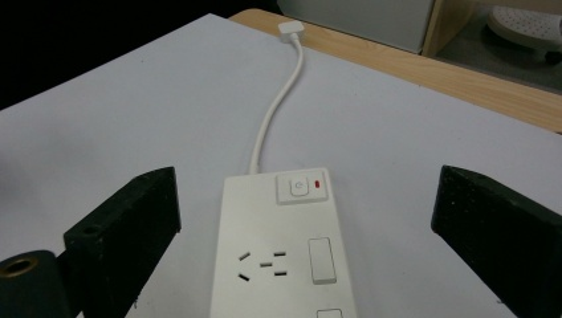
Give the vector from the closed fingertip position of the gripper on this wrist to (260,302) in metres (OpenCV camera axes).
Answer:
(-0.021, 0.078, 0.056)

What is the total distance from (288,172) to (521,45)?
5.850 feet

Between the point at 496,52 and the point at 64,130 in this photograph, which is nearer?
the point at 64,130

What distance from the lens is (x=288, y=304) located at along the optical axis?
16.6 centimetres

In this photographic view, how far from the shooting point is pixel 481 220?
0.079 m

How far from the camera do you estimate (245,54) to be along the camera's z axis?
0.421 meters

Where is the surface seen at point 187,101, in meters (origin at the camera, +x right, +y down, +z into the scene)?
(-0.115, -0.071, 0.356)

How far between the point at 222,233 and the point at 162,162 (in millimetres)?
127

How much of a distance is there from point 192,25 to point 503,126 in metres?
0.488

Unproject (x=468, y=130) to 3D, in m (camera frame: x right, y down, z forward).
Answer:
(0.179, -0.027, 0.273)

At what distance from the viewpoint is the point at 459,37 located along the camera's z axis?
60.93 inches

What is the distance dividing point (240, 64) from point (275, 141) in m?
0.167

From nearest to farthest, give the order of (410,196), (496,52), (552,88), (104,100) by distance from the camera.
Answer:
1. (410,196)
2. (104,100)
3. (552,88)
4. (496,52)

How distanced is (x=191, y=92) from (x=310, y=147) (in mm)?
186

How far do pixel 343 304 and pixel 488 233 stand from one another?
107 millimetres

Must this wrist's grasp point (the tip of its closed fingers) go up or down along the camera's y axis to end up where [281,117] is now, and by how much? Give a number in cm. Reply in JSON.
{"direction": "up", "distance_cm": 5.2}

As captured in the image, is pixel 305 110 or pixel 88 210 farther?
pixel 305 110

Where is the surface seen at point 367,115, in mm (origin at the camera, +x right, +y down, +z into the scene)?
(92, -45, 302)

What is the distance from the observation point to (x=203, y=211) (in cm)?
24.4

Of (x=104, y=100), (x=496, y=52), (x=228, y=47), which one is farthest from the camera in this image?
(x=496, y=52)

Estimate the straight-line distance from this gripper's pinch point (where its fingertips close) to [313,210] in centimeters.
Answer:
9.9

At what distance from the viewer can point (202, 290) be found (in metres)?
0.200

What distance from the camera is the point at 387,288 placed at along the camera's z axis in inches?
7.41

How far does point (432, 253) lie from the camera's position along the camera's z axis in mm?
200

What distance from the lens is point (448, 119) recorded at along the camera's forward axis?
0.934 ft

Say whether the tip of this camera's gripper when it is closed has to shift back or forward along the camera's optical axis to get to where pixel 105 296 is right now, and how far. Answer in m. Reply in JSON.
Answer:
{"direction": "back", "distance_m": 0.051}

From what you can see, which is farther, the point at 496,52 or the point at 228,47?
the point at 496,52
